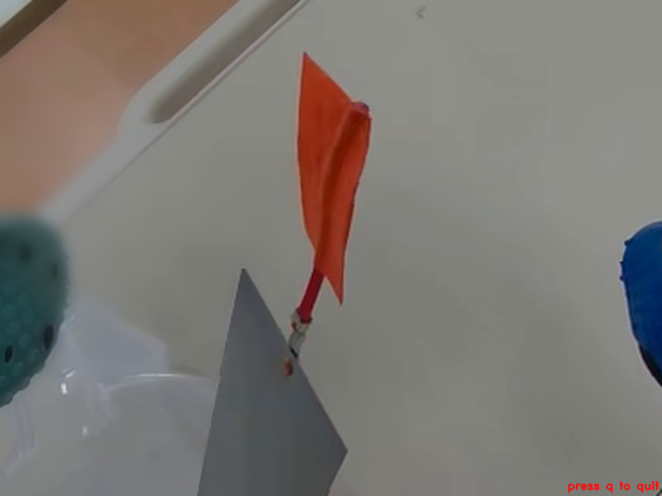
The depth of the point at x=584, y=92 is 272 mm.
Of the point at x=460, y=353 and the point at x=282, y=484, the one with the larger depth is the point at x=460, y=353.
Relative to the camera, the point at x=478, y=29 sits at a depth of 301 mm.
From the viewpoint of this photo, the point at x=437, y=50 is 304 mm away.
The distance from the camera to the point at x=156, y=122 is 352 mm.
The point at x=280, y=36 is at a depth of 337 mm.
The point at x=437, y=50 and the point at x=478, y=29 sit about 20 mm from each other.
